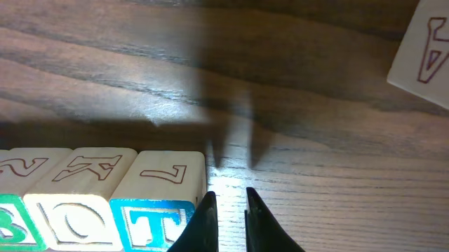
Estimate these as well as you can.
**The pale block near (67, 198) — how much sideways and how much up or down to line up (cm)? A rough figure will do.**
left 6 / up 1

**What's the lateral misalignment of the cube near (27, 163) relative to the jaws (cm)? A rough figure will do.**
left 8

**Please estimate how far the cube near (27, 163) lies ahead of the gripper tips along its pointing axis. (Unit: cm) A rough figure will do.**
1

